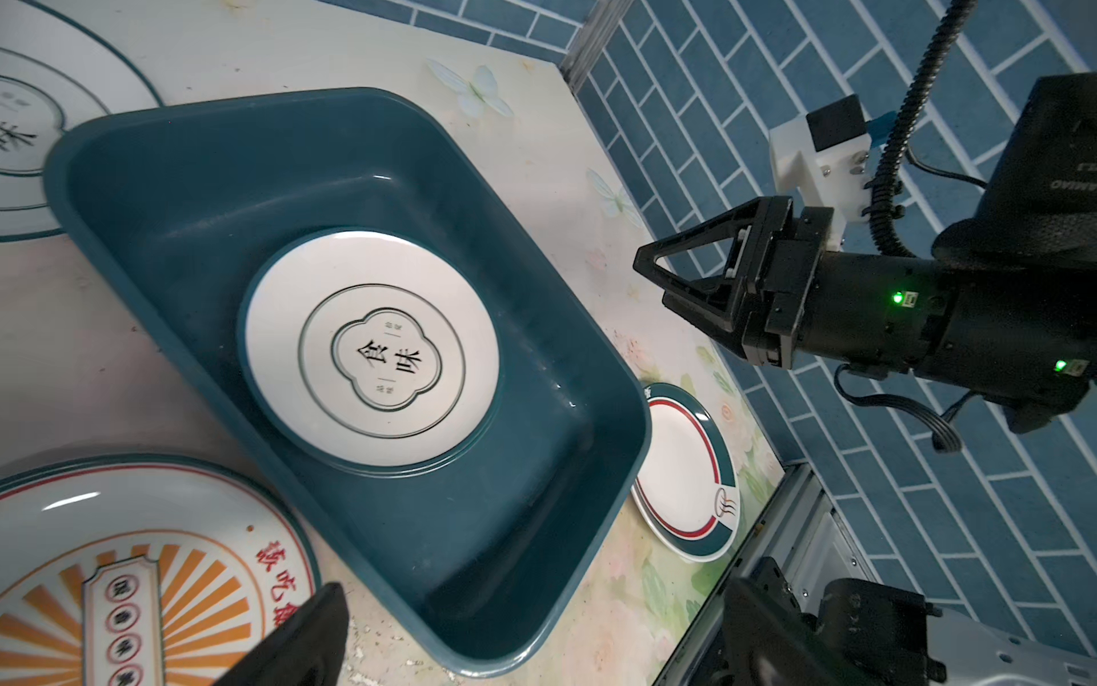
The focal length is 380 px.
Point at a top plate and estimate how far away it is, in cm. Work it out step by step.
Position in the image: (367, 336)
Opposite edges: (308, 448), (428, 251)
Size in the image = sqrt((428 - 308)^2 + (448 - 251)^2) = 231 px
Actual size: about 17.1 cm
Distance from the camera = focal length * actual size / size in the image = 380 * 17.1 / 231 = 28.1 cm
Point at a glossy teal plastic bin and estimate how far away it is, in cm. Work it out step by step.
Position in the image: (180, 191)
Opposite edges: (191, 105), (581, 575)
Size in the image = sqrt((581 - 191)^2 + (575 - 105)^2) = 611 px
Actual size: about 35.3 cm
Distance from the camera = focal length * actual size / size in the image = 380 * 35.3 / 611 = 22.0 cm
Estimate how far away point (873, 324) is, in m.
0.185
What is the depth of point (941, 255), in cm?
17.0
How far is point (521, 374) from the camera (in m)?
0.366
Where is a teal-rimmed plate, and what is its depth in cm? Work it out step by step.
Position in the image: (683, 489)
Opposite edges: (678, 553), (698, 402)
Size in the image = sqrt((698 - 678)^2 + (553 - 402)^2) = 152 px
Actual size: about 18.1 cm
Distance from the camera = focal length * actual size / size in the image = 380 * 18.1 / 152 = 45.3 cm
